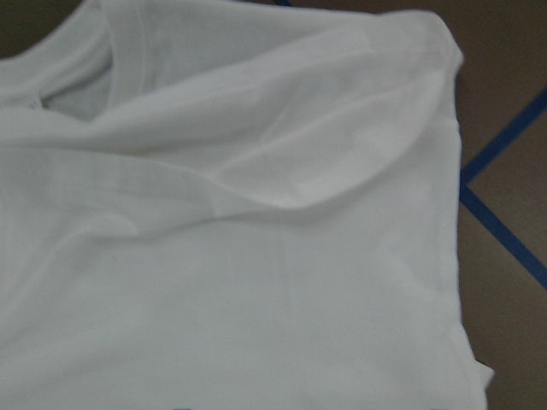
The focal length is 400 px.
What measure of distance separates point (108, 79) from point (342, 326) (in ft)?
0.777

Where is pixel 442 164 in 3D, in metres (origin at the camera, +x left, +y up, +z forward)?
(-0.112, 0.026, 0.264)

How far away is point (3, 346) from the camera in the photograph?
0.921 ft

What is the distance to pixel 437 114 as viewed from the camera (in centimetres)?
25.9

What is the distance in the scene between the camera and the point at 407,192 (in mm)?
270

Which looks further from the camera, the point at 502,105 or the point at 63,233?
the point at 63,233

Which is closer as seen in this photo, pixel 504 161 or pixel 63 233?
pixel 504 161

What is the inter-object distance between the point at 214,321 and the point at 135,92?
0.170 meters

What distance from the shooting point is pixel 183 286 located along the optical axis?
0.915ft

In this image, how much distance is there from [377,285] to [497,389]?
0.365 feet

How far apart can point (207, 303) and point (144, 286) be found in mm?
47

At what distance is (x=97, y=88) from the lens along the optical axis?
28.1 centimetres

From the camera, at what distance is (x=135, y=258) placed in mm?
285

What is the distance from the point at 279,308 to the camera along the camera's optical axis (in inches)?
10.70

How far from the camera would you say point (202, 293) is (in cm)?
27.9

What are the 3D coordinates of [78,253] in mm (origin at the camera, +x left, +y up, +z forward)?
(140, -35, 281)

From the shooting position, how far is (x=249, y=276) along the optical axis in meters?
0.275

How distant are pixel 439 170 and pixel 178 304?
0.203m

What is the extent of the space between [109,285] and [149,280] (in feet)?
0.103

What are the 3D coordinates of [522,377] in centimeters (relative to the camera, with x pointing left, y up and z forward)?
(-17.0, -12.0, 27.0)
